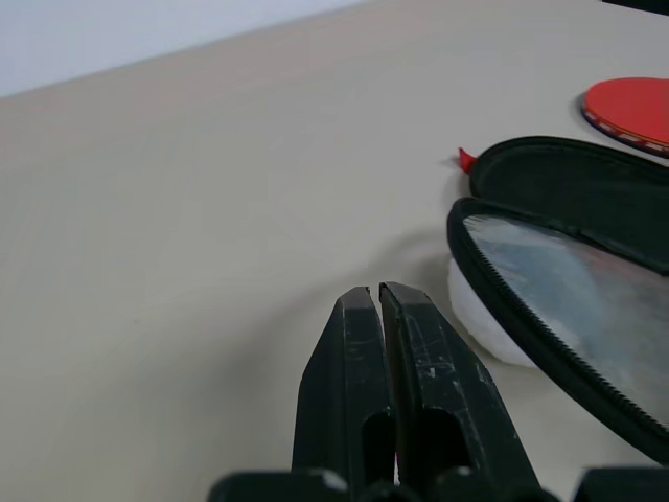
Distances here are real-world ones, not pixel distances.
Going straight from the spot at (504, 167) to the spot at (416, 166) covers 5.6 cm.
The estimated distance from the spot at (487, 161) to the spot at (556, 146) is 5.8 cm.
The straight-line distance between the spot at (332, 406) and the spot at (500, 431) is 2.4 cm.
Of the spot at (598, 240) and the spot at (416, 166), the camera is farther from the spot at (416, 166).
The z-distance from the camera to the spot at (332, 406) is 6.0 cm.
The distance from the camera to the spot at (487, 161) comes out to 26.4 cm.
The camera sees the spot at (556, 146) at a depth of 28.0 cm.
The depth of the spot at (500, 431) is 5.9 cm.
